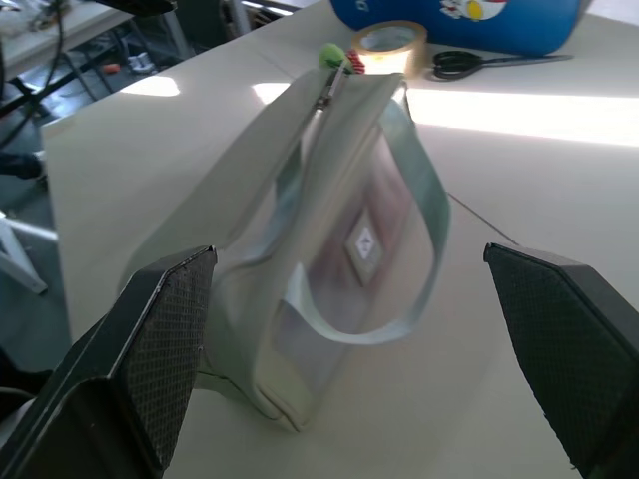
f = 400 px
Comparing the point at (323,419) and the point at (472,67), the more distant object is the point at (472,67).
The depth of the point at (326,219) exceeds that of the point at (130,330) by 15.1 cm.
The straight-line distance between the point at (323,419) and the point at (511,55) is 48.9 cm.
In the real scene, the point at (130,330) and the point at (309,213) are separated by 15.3 cm, point to point.
